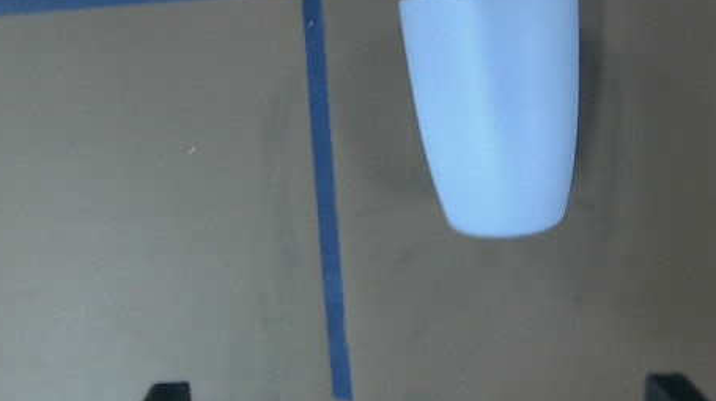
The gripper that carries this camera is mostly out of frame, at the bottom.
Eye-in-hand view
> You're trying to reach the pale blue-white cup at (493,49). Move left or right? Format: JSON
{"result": "right"}
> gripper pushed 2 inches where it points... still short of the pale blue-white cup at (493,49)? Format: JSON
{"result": true}
